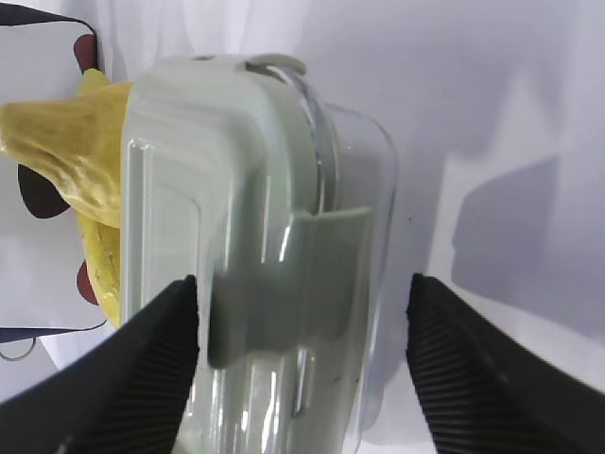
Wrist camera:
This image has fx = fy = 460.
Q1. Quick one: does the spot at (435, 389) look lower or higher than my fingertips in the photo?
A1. lower

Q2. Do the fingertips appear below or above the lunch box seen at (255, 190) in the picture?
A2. below

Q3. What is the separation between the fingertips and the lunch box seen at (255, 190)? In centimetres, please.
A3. 3.6

